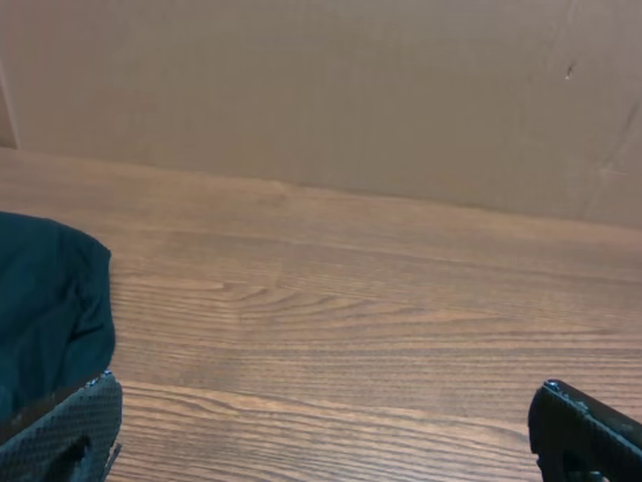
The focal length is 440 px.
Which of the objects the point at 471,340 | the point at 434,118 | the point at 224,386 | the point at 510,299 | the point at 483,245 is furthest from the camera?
the point at 434,118

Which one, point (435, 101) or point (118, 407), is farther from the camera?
point (435, 101)

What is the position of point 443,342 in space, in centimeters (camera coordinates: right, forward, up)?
(10.4, 36.6, -8.6)

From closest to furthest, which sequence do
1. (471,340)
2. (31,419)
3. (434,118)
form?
(31,419) → (471,340) → (434,118)

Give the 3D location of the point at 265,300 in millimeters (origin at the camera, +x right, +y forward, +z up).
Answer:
(-49, 388, -53)

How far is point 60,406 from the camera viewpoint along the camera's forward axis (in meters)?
0.08

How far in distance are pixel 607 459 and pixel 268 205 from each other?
19.74 inches

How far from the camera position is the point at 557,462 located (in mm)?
85

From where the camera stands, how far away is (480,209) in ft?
2.03

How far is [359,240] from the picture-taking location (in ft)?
1.65

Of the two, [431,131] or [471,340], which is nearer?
[471,340]

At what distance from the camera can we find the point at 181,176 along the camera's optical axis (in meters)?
0.60

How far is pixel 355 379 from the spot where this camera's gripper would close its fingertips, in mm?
236

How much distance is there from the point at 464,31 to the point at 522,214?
266mm

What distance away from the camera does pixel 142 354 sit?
1.043 feet

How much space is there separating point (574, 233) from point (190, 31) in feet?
1.85

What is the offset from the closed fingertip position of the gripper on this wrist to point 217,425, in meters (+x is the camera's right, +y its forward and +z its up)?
(-0.066, 0.179, -0.082)

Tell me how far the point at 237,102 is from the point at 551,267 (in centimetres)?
43.7

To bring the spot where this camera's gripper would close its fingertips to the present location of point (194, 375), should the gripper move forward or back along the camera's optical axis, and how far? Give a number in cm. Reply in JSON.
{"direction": "forward", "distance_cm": 21.1}

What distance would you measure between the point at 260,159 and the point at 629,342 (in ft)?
1.55

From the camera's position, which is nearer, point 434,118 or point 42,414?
point 42,414

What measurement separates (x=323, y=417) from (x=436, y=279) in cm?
21.4

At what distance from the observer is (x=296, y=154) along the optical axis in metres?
0.60

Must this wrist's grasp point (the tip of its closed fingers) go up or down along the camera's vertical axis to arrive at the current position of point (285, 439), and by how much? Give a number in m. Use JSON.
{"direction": "down", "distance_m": 0.090}

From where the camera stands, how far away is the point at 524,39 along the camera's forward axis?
20.06 inches

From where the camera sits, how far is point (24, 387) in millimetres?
273

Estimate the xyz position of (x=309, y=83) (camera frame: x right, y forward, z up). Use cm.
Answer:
(-1.4, 54.9, 19.9)
